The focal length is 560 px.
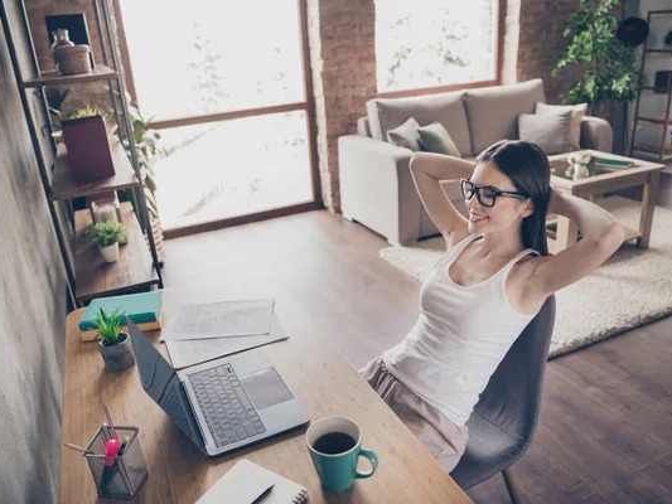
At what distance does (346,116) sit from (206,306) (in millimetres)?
3138

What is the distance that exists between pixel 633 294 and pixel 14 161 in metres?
2.96

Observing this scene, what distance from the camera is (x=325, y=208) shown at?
4.79 metres

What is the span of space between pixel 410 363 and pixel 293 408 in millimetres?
421

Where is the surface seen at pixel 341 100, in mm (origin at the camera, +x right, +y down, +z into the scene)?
(38, -1183, 4381)

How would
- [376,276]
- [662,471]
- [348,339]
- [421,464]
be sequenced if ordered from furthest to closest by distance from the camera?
1. [376,276]
2. [348,339]
3. [662,471]
4. [421,464]

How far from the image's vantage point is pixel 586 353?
2.62m

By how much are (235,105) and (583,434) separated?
129 inches

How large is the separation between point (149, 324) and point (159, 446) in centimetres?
47

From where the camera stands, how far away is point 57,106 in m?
3.29

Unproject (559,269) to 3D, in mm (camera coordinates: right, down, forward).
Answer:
(514, 39, 1309)

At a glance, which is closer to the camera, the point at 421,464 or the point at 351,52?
the point at 421,464

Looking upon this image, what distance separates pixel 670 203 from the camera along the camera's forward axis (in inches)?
172

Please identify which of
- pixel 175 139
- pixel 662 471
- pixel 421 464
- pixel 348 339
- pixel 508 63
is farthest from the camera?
pixel 508 63

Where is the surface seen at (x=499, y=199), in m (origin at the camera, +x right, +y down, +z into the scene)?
(0.40, -0.13, 1.38)

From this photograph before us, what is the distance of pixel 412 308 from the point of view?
3.10 m

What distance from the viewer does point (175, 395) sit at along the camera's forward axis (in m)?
1.10

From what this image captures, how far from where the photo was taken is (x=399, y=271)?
3.55 metres

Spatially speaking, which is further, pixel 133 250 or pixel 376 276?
pixel 376 276

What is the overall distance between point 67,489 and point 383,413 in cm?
60

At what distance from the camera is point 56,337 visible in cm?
180

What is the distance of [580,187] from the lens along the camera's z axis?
131 inches

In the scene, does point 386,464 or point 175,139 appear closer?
point 386,464
